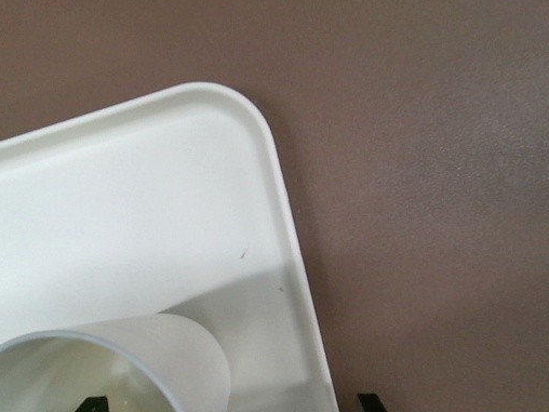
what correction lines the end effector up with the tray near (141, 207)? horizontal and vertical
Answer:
Left by 4.3 cm and up by 7.5 cm
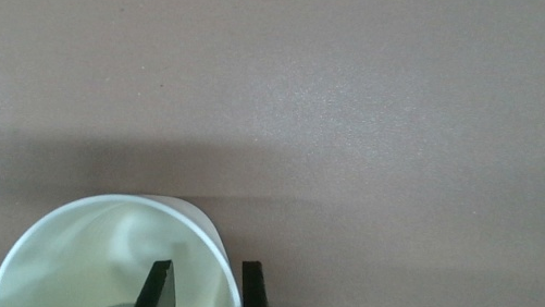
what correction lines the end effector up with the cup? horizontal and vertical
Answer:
Left by 5.0 cm and up by 0.6 cm
